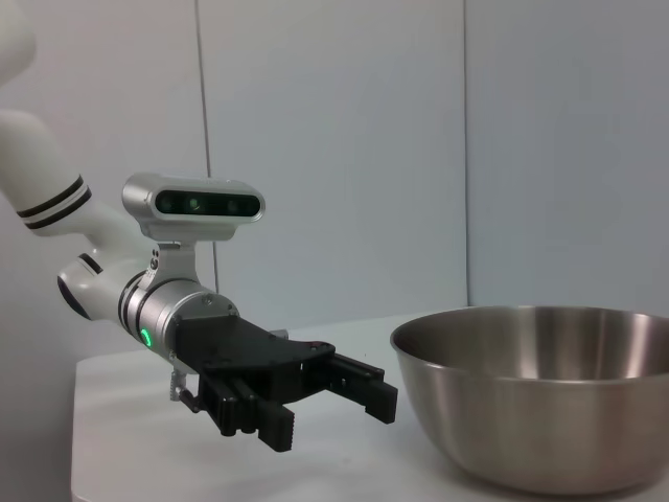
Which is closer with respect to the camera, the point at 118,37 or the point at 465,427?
the point at 465,427

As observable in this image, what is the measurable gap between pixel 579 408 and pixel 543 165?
54.5 centimetres

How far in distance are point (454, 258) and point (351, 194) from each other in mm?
213

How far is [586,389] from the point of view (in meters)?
0.374

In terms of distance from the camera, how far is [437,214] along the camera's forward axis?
3.321 ft

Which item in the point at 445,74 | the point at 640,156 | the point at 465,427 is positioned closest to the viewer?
the point at 465,427

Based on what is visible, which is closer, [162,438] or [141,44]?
[162,438]

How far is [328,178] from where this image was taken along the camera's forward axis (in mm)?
932

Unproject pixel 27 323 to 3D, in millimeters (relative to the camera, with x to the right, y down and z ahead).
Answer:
(-390, 89, 794)

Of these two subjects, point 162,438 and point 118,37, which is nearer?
point 162,438

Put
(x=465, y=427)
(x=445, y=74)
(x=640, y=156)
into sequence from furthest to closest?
1. (x=445, y=74)
2. (x=640, y=156)
3. (x=465, y=427)

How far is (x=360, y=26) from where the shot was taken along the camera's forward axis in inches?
36.42

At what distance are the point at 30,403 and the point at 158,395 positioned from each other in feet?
0.834

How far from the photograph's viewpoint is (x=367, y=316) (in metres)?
0.982

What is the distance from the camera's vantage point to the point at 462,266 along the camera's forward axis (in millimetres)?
1042

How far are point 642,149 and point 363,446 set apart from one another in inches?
18.24

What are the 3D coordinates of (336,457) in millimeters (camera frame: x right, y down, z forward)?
(-4, 158, 490)

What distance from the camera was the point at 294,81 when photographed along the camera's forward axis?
0.894 m

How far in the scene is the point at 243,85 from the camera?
867 millimetres

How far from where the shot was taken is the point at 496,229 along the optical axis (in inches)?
38.26

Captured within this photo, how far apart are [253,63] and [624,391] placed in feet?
2.180

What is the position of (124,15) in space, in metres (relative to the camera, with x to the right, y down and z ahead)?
(-0.272, -0.298, 0.803)

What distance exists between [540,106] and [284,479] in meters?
0.616
